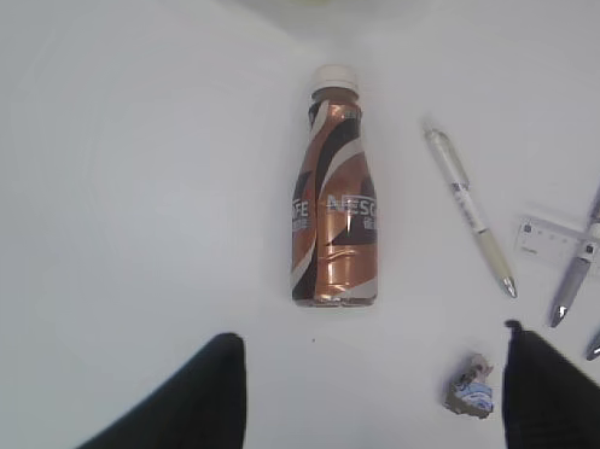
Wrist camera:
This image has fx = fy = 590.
Given the gripper's current pointing direction, how far ahead of the fingertips is the ruler at column 551, row 243?
Looks like 314 mm.
Along the approach vector, what's the offset from the TCP to the bottle at column 333, row 200?
Approximately 254 mm.
Estimate the distance between the fingertips and the pen at column 441, row 146.
That's about 335 mm.
Give me the side offset to the ruler at column 551, row 243, measured from the fingertips.
Looks like 136 mm to the right.
In the left-right direction, how far is the bottle at column 333, row 200 from the fingers?
Looks like 24 mm to the left.
